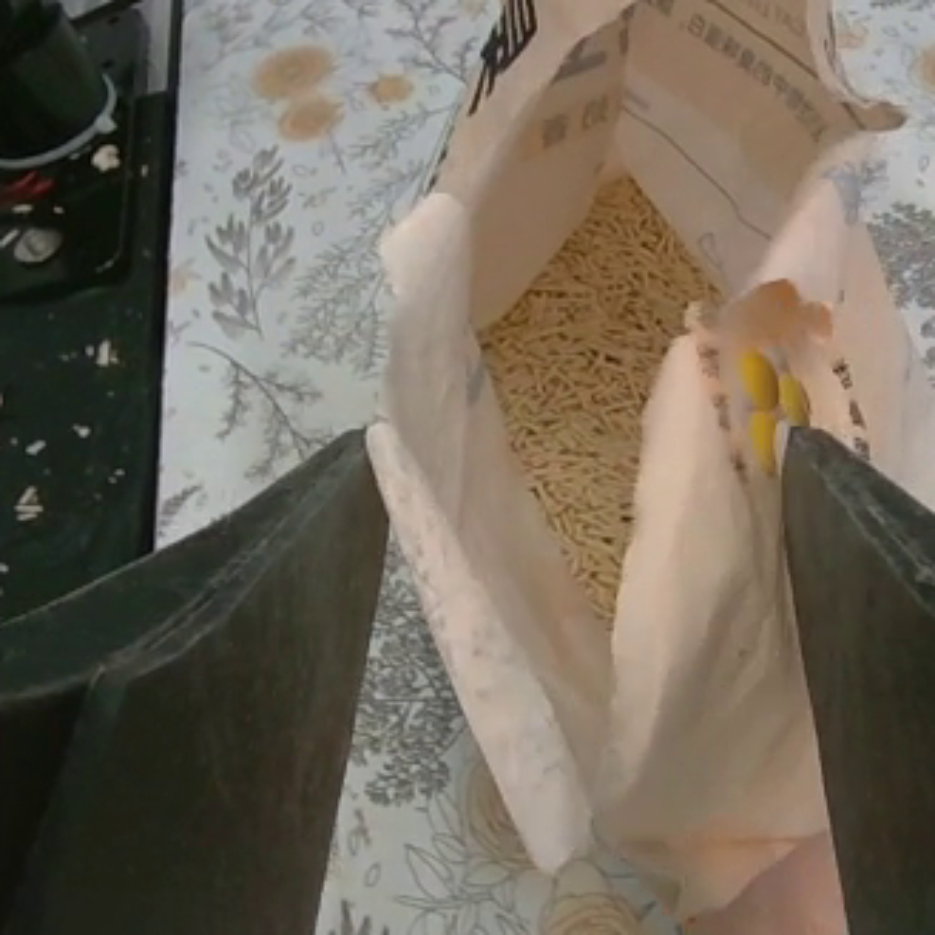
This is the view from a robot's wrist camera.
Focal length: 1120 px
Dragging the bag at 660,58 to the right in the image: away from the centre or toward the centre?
Away from the centre
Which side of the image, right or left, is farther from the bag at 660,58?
Left
